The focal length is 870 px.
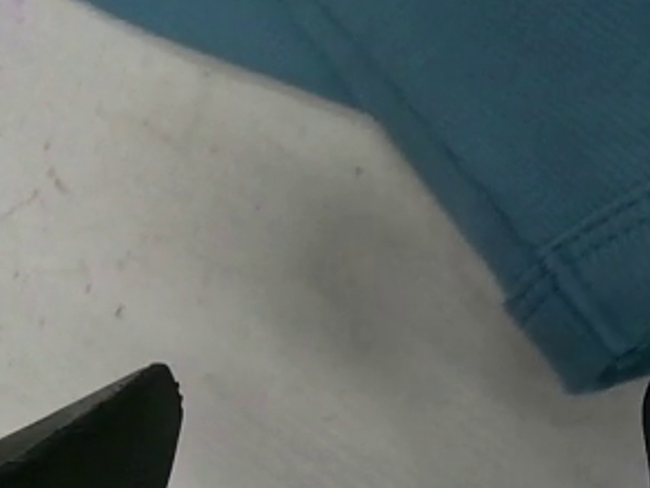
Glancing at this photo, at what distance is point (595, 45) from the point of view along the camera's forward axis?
140 millimetres

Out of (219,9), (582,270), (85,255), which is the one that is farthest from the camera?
(85,255)

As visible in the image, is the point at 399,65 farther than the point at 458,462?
No

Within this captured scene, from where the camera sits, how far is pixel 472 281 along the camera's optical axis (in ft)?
0.573

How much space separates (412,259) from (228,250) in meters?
0.043

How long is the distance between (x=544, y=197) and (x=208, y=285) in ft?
0.284

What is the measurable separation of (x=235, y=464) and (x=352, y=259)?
6.4cm

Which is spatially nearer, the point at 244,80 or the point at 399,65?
the point at 399,65

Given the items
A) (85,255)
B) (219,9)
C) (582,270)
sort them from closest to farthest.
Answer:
1. (582,270)
2. (219,9)
3. (85,255)

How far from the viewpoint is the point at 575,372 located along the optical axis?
14.9 cm

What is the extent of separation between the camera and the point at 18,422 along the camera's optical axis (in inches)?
9.32

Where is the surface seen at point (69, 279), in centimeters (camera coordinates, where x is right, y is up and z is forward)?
(-6.0, -0.9, 21.6)

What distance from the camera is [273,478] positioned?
209 millimetres

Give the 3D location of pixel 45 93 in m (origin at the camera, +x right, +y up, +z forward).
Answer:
(-0.061, 0.033, 0.205)

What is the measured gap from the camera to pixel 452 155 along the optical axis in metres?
0.155

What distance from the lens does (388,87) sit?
0.162 m

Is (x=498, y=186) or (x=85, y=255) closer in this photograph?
(x=498, y=186)

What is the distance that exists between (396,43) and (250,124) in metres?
0.042

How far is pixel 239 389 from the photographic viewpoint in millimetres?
205

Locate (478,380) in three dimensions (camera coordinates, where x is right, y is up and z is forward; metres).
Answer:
(0.033, -0.029, 0.180)

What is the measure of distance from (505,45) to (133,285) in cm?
10.7

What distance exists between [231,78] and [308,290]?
0.047m

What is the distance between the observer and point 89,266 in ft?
0.699
